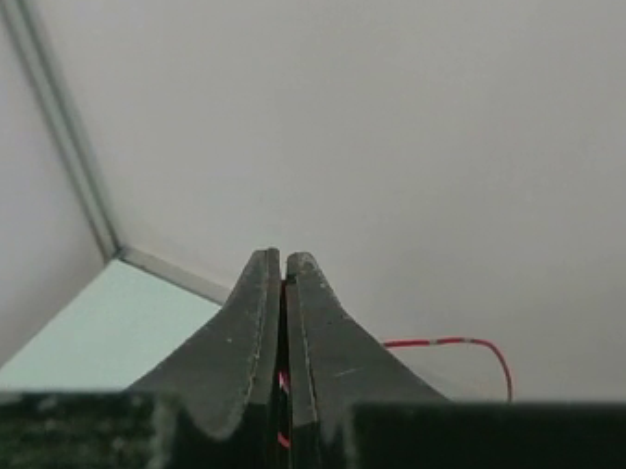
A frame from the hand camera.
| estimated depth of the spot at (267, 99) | 64 centimetres |
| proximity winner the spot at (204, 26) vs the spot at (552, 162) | The spot at (552, 162) |
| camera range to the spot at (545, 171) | 53 centimetres |
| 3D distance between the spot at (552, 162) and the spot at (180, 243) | 51 centimetres |
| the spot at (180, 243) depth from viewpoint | 90 centimetres |
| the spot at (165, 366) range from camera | 9 centimetres |
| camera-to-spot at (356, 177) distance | 64 centimetres |
